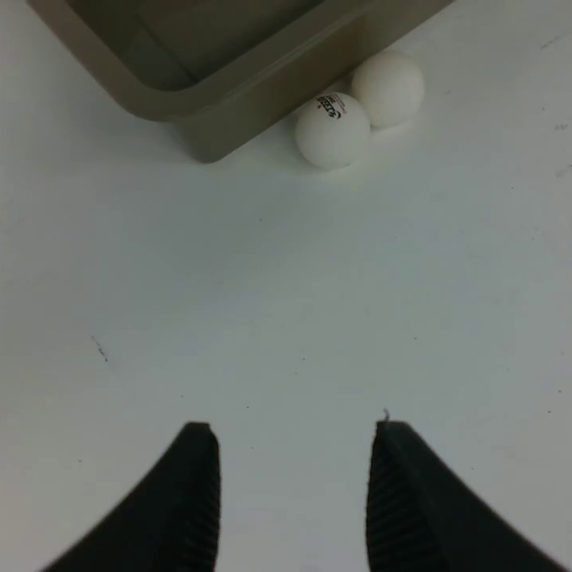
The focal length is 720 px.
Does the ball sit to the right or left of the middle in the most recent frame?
Right.

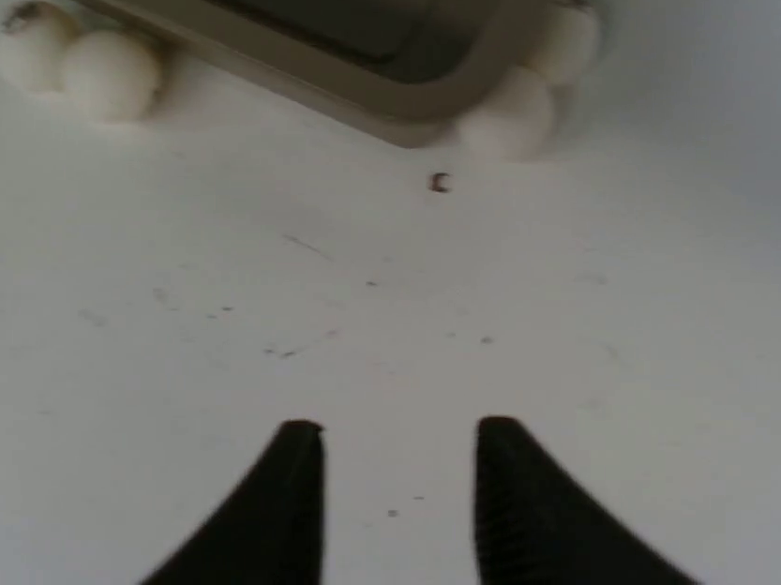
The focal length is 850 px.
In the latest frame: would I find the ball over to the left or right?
Left.

